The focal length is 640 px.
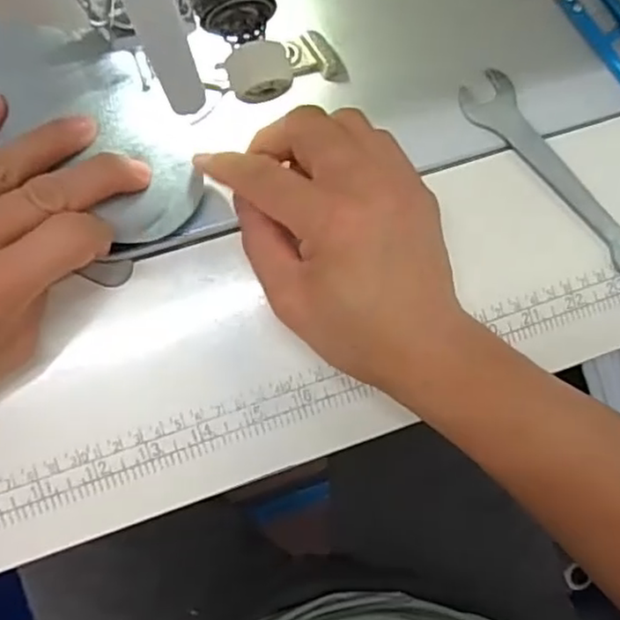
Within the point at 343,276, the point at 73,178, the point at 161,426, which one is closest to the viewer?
the point at 343,276

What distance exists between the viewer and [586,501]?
281 millimetres

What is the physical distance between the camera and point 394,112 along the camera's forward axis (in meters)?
0.335

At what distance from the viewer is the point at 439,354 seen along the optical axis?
270mm

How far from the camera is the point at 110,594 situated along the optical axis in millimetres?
473

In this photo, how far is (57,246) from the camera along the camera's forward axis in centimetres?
26.9

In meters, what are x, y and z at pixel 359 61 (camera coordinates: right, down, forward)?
(0.028, -0.126, 0.335)

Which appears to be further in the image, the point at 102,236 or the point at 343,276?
the point at 102,236

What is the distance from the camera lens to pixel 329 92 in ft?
1.093

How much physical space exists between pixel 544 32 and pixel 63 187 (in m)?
0.249

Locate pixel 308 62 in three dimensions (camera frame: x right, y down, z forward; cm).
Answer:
(0.2, -12.1, 32.6)

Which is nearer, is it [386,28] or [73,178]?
[73,178]

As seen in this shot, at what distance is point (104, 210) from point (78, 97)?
0.177 feet

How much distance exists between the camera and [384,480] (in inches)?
20.06

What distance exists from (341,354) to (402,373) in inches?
1.11

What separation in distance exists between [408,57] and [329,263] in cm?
14.3

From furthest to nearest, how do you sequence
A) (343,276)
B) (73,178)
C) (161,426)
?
1. (161,426)
2. (73,178)
3. (343,276)

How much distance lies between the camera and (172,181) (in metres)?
0.317

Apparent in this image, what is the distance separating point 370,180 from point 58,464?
0.198 metres

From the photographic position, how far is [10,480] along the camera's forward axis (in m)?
0.314

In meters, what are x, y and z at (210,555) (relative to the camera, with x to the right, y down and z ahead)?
(-0.072, 0.188, 0.487)

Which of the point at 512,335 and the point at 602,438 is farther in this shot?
the point at 512,335
